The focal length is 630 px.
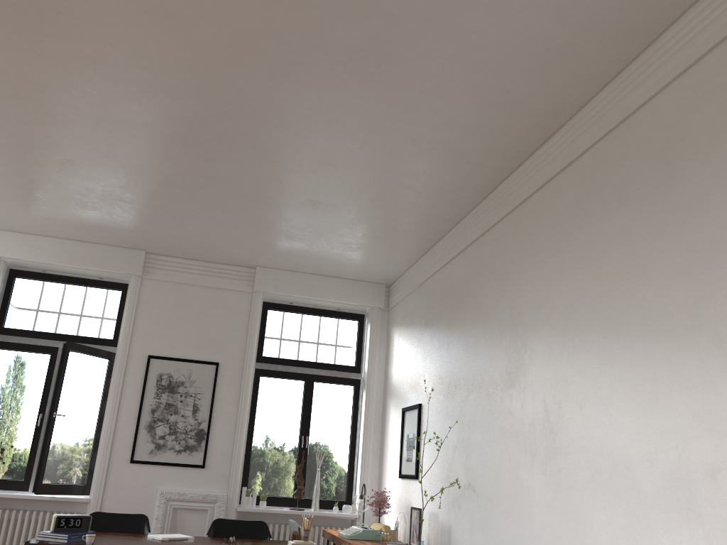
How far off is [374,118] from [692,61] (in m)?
2.20

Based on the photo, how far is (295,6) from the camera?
372cm

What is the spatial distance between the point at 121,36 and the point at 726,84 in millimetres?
3576

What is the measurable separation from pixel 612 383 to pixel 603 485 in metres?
0.60

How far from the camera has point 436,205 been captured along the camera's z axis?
6.25 meters

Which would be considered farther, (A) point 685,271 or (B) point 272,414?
(B) point 272,414

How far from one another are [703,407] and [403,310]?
17.5 ft

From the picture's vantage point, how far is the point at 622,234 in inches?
152

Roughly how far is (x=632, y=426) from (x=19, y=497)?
6768mm

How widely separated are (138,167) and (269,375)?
11.9 feet

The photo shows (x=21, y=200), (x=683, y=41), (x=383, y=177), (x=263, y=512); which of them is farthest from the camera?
(x=263, y=512)

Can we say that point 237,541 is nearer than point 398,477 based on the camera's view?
Yes

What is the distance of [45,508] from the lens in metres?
7.60

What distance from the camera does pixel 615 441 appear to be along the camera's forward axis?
3.66 meters

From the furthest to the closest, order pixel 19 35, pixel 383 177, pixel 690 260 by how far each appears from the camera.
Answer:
pixel 383 177
pixel 19 35
pixel 690 260

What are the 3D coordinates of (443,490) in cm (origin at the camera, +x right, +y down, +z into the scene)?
(71, 181, 560)

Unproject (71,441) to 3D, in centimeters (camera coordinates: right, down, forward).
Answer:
(-347, 185, 748)

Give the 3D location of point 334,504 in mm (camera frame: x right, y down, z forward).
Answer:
(-380, 2882, 8319)

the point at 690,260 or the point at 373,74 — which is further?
the point at 373,74

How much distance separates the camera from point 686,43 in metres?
3.48

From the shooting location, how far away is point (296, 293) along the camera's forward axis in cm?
854

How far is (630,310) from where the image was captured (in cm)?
369

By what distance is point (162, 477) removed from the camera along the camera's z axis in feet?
25.1
